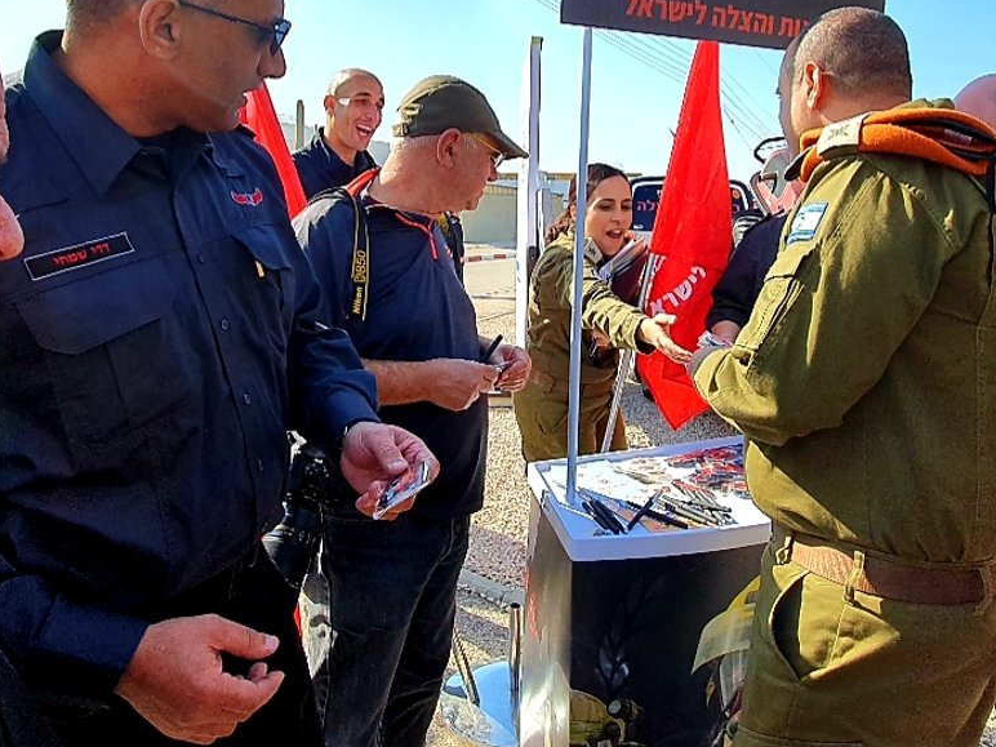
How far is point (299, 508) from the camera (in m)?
1.754
